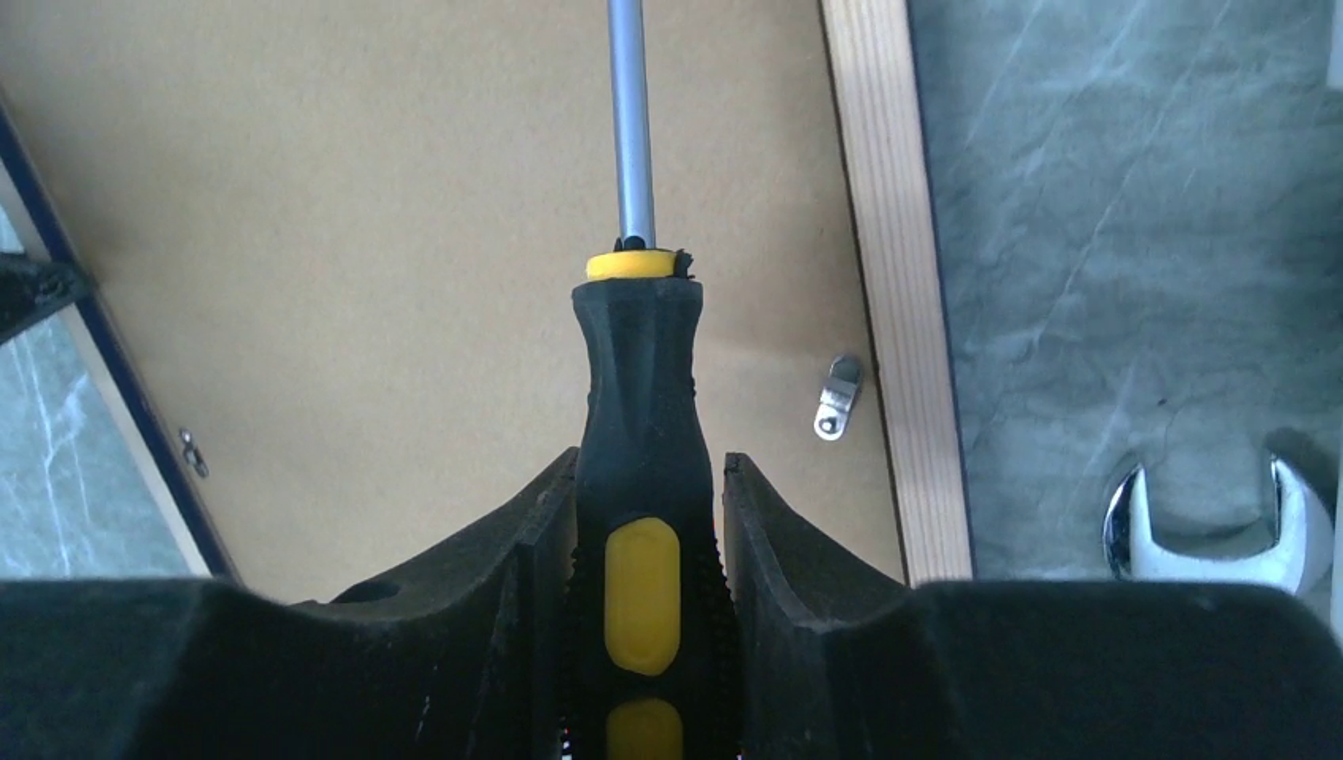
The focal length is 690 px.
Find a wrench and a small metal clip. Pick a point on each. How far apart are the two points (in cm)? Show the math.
Wrench: pixel (1128, 531), depth ≈ 16.5 cm
Small metal clip: pixel (836, 396), depth ≈ 18.3 cm
Offset in the image plane ≈ 7.4 cm
Depth offset = 18.3 − 16.5 = 1.8 cm
Total distance = √(offset in the image plane² + depth offset²) = √(7.4² + 1.8²) = 7.6 cm
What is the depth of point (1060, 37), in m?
0.136
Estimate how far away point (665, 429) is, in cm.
11.4
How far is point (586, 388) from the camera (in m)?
0.203
